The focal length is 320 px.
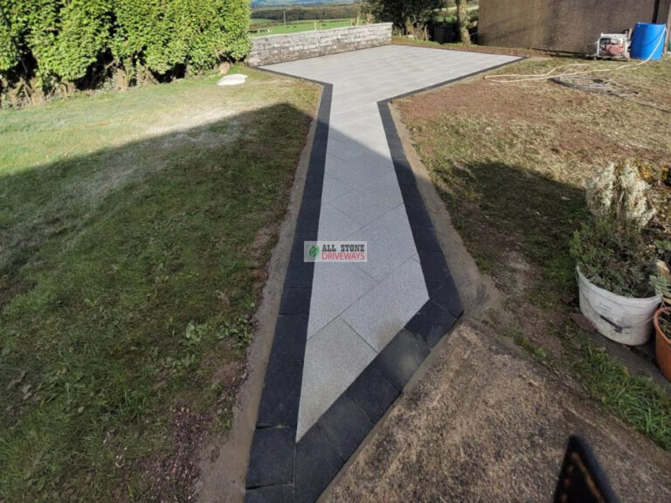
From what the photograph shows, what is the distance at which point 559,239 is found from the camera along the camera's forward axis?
3.17m

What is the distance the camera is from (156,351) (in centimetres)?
230

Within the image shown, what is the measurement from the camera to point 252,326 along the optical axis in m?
2.51

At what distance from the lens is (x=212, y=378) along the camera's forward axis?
2145 mm

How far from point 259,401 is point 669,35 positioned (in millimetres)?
15310

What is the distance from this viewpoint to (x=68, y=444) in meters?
1.83

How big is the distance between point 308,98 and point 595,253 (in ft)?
22.6

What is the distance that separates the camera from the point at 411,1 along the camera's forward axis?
16.2m

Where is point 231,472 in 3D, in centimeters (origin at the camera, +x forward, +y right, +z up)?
(172, -55, -118)

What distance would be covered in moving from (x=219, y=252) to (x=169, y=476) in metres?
1.91

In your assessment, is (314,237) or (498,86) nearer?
(314,237)

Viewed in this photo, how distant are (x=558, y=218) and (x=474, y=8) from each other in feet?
73.7

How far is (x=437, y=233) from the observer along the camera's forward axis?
3.37 meters

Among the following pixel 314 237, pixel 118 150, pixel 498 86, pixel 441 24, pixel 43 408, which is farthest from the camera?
pixel 441 24

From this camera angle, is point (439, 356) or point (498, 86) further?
point (498, 86)

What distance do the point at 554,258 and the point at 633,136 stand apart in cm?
410

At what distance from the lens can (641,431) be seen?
5.81 ft

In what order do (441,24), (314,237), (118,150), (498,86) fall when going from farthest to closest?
1. (441,24)
2. (498,86)
3. (118,150)
4. (314,237)

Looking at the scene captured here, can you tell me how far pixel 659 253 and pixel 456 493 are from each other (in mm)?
2321

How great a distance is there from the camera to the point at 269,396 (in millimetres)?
2025

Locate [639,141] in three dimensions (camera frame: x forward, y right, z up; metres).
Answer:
(5.05, 4.75, 1.71)

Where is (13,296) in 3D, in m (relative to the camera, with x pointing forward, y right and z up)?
(2.86, -2.85, -0.40)

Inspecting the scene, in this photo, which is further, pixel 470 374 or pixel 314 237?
pixel 314 237
